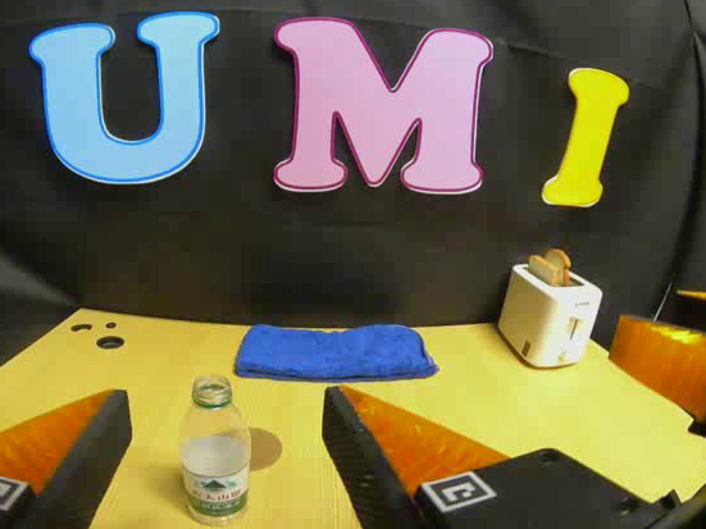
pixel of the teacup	no teacup visible
viewer distance to the spot at pixel [145, 276]	26.8 in
the white toaster depth estimate	26.8 in
folded blue towel (x, y)	[335, 352]
